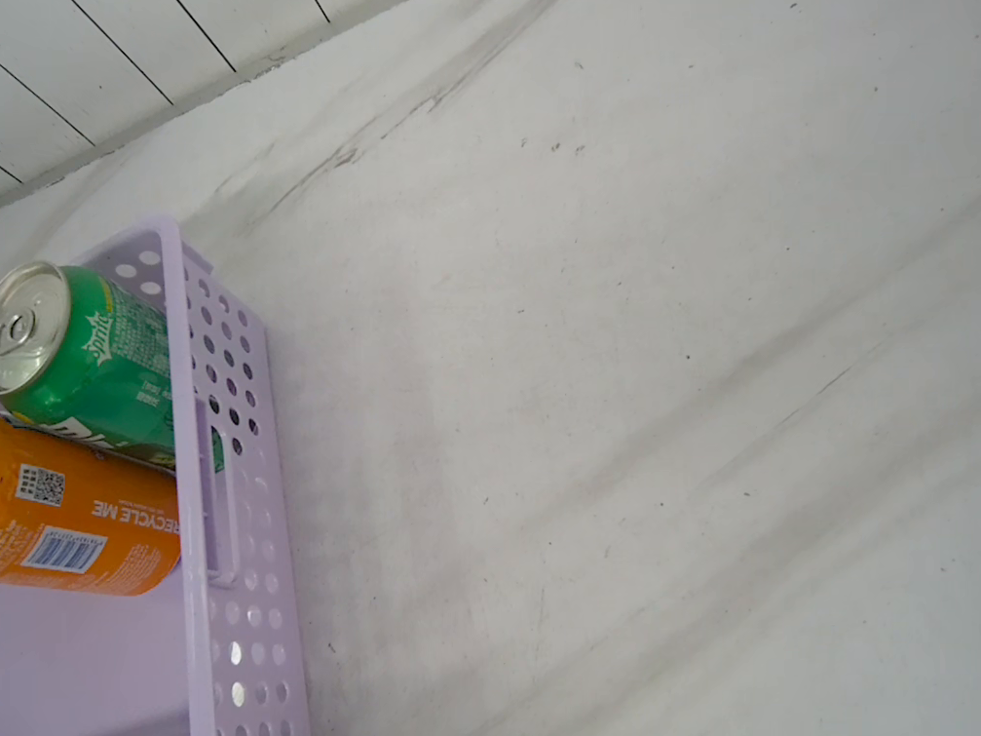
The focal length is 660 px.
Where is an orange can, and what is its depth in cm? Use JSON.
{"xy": [0, 503], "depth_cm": 25.8}
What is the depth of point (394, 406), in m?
0.328
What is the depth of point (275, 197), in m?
0.398
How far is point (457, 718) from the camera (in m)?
0.277
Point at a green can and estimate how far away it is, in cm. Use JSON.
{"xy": [71, 357], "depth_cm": 25.8}
